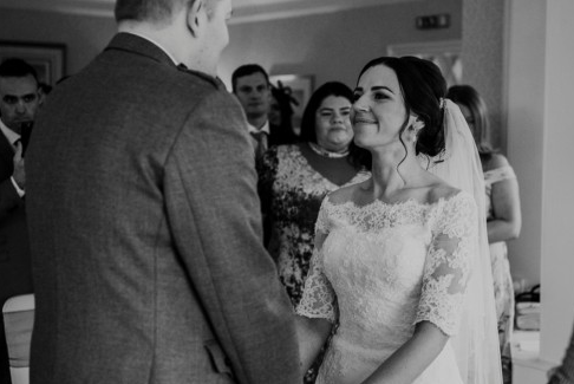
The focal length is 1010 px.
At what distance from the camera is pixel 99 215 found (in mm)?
1625

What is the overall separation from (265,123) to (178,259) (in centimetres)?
387

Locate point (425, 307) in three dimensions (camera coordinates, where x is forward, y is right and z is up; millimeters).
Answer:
(2210, 306, -255)

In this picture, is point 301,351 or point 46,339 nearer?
point 46,339

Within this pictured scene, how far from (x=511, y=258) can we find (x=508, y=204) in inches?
60.5

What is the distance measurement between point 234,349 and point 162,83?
45cm

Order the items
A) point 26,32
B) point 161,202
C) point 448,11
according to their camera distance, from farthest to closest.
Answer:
point 26,32 > point 448,11 > point 161,202

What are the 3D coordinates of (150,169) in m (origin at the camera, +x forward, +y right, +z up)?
(1.61, -0.21, 0.04)

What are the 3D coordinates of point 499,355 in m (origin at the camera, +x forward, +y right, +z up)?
(2.85, 0.61, -0.47)

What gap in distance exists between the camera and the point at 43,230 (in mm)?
1720

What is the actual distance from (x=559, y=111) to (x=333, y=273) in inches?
41.5

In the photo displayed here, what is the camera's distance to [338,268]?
94.6 inches

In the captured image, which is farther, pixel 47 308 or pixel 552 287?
pixel 552 287

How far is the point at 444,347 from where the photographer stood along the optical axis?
237cm

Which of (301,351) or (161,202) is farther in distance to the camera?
(301,351)

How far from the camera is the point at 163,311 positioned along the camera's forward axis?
164cm

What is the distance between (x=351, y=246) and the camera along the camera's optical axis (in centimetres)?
239

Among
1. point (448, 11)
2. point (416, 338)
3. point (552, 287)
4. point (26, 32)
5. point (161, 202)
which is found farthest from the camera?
point (26, 32)

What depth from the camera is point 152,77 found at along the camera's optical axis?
5.48 feet

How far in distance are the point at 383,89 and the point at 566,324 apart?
114cm

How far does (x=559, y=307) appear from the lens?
10.2ft

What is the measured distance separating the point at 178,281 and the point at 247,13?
8.96 metres

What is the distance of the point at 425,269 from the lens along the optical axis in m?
2.28
